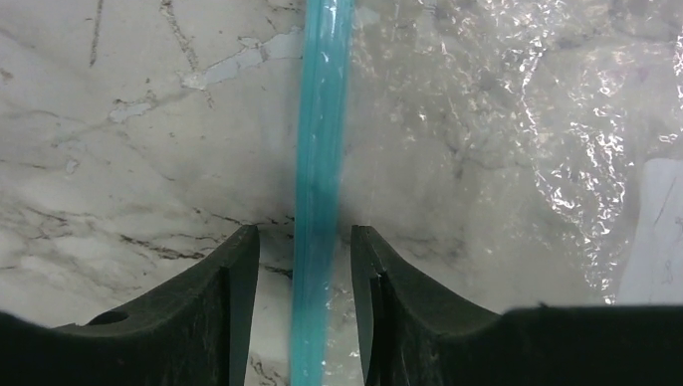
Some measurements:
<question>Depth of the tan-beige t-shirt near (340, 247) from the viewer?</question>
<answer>No tan-beige t-shirt in view, so I can't say.</answer>
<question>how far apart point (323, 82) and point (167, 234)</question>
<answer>approx 3.1 in</answer>
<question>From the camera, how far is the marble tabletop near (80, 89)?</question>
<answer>Somewhere near 5.1 in.</answer>
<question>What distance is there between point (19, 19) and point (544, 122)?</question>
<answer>About 6.5 in.</answer>
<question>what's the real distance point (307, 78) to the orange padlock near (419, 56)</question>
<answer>I don't see an orange padlock.</answer>
